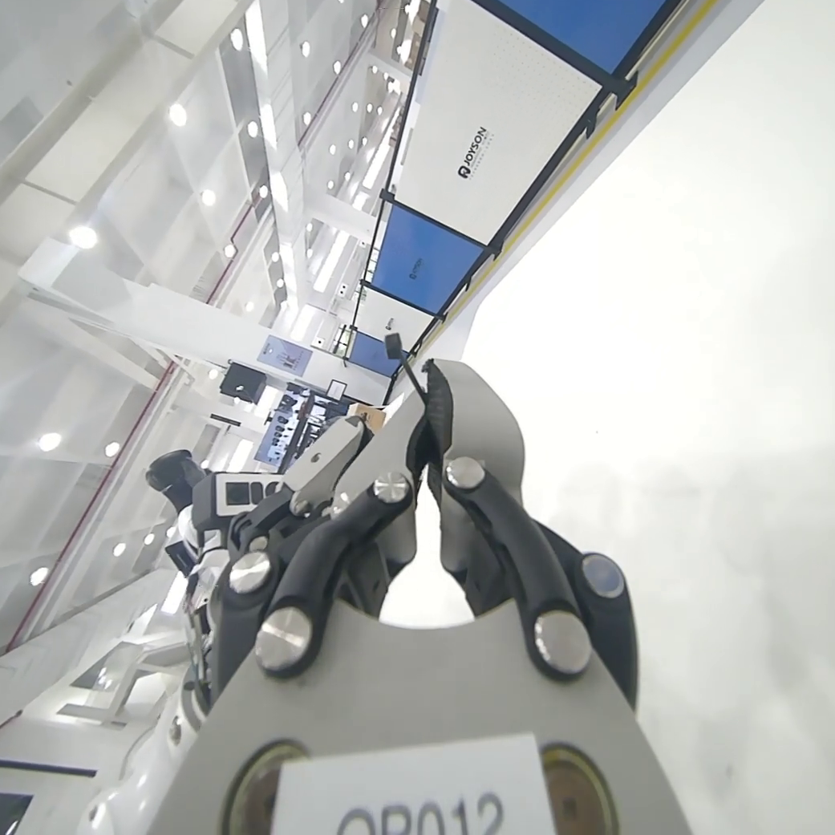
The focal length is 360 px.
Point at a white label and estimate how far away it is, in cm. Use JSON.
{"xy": [385, 798], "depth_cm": 4.3}
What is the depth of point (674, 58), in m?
1.467
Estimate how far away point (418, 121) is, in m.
2.252
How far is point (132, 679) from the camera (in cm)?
479.9
